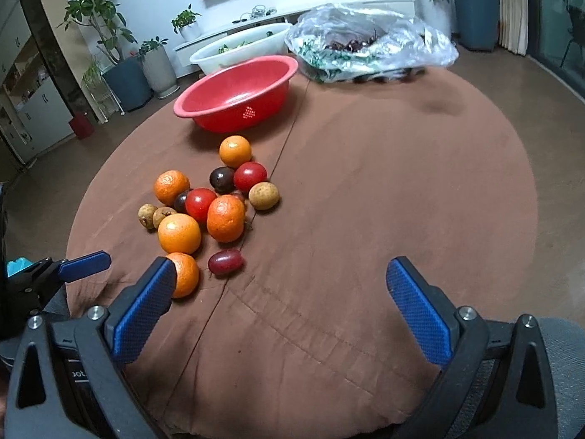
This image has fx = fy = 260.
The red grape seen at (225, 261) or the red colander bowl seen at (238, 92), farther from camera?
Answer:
red colander bowl
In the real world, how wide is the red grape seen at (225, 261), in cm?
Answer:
2.0
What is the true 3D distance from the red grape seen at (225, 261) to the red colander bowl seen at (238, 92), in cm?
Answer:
33.7
